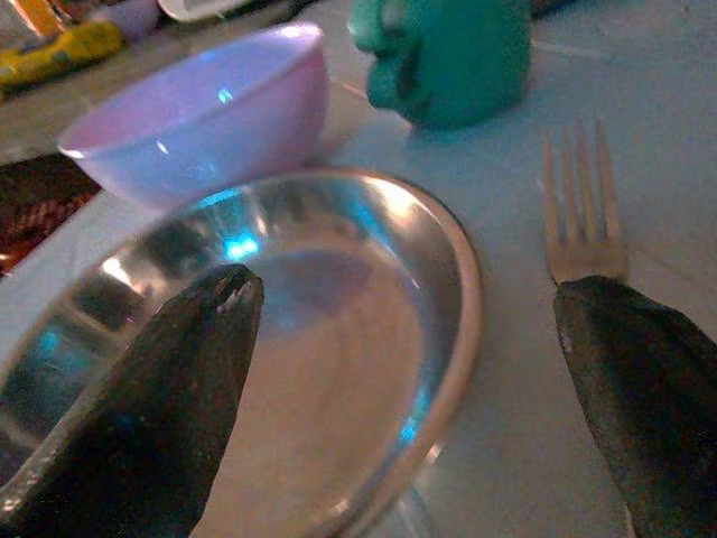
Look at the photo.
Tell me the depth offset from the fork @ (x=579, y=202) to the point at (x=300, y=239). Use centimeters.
3.8cm

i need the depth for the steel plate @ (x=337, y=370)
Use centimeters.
15.0cm

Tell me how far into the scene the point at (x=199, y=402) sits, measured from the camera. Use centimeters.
7.0cm

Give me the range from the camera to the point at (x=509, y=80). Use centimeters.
22.4cm

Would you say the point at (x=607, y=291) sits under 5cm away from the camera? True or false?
false

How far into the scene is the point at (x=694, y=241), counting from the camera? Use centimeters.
13.3cm

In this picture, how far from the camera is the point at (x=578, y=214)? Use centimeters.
15.4cm

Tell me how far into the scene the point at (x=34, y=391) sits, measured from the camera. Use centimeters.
16.3cm

